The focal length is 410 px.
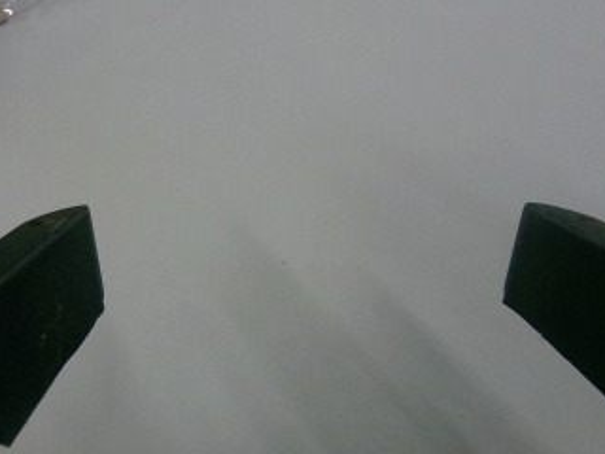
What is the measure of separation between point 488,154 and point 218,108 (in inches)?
4.74

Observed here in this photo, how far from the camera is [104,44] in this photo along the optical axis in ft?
0.757

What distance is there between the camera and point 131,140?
0.611 ft

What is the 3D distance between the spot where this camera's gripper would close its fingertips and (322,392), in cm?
4.5

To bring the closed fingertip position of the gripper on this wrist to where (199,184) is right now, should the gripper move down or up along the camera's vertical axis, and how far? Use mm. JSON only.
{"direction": "up", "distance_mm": 24}

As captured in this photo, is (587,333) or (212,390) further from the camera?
(212,390)

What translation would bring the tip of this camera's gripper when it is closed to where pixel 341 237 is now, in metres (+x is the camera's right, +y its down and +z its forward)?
(0.013, -0.003, 0.040)

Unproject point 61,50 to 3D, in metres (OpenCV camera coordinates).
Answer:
(-0.142, -0.104, 0.231)

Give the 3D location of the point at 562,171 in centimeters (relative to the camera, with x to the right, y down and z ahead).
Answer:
(9.8, -2.1, 16.3)

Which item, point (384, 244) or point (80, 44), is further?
point (80, 44)

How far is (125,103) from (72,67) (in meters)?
0.052

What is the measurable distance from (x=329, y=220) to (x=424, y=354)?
0.057 metres

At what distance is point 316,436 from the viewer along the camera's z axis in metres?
0.118

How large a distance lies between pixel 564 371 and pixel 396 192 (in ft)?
0.257

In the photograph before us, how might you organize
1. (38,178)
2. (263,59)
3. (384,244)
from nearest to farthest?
(384,244) → (38,178) → (263,59)

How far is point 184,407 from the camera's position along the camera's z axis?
0.123 m

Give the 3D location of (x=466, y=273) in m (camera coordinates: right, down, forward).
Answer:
(0.055, 0.016, 0.143)

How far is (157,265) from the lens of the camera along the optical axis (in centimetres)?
15.0

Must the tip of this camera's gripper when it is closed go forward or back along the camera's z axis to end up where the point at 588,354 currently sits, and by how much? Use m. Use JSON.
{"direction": "back", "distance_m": 0.037}

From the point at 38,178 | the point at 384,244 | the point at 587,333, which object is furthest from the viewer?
the point at 38,178

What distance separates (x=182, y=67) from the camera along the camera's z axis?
214mm

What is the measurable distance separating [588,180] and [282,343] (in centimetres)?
12.8

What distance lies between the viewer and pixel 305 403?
123 millimetres

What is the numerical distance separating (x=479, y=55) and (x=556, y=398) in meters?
0.155

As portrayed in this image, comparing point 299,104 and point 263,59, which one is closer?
point 299,104

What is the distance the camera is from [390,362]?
128 mm

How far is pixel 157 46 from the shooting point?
0.741 ft
